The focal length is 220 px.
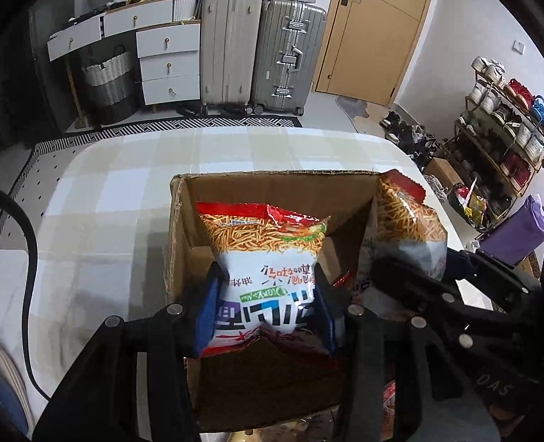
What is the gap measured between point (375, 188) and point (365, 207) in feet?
0.098

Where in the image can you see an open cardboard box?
[177,237]

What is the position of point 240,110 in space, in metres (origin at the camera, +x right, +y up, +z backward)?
(-0.234, 0.833, -1.475)

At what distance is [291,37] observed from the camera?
100.5 centimetres

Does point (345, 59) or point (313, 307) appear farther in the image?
point (345, 59)

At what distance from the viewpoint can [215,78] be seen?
1208 mm

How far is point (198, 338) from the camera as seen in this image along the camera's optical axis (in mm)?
69

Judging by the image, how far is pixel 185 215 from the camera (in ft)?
0.566

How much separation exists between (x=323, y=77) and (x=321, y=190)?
2.236m

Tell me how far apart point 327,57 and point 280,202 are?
221.2 cm

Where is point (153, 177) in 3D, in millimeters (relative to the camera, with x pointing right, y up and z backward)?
(-177, 63, -286)

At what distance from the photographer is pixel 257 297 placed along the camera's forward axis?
95 millimetres

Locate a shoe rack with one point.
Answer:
(503, 110)

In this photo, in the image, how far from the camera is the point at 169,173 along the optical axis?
0.295 meters

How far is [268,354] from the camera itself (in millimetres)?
185

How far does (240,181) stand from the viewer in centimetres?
16.3

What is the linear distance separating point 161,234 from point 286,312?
0.204 metres

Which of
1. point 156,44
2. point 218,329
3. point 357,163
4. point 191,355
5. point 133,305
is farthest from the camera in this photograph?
point 156,44

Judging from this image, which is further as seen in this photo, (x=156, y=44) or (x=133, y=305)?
(x=156, y=44)
